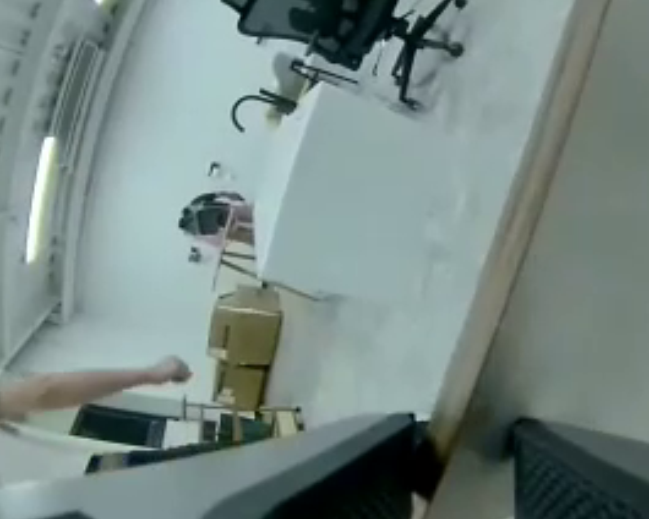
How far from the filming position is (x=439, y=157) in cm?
137.8

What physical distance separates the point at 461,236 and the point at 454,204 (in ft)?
0.51

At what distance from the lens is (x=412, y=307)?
4.758 feet

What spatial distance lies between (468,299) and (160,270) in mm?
4073

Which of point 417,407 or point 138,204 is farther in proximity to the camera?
point 138,204

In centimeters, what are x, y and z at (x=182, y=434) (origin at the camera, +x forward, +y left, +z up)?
(224.3, 89.8, -102.8)

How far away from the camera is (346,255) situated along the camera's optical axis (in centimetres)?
141.8

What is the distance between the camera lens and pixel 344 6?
180.6 centimetres

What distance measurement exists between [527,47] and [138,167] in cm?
422.6

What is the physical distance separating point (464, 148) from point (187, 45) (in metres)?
3.90

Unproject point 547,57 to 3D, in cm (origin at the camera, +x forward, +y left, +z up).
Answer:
(94.9, -67.9, 67.7)

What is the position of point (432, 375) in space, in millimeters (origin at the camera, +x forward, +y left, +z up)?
(1226, -353, -411)

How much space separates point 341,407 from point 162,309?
3.24 meters

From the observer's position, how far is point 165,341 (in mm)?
4572

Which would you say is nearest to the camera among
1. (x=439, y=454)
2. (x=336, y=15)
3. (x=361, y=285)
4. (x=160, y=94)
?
(x=439, y=454)

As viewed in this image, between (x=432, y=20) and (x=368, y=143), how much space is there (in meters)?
1.01

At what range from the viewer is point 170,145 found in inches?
166.34

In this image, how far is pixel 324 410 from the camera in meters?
2.22

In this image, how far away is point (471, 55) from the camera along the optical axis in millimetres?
1438

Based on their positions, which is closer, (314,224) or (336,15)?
(314,224)

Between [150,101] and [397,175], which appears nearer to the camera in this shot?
[397,175]

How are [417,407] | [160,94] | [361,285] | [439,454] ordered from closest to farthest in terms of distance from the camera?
[439,454]
[417,407]
[361,285]
[160,94]

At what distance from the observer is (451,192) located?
1.35m
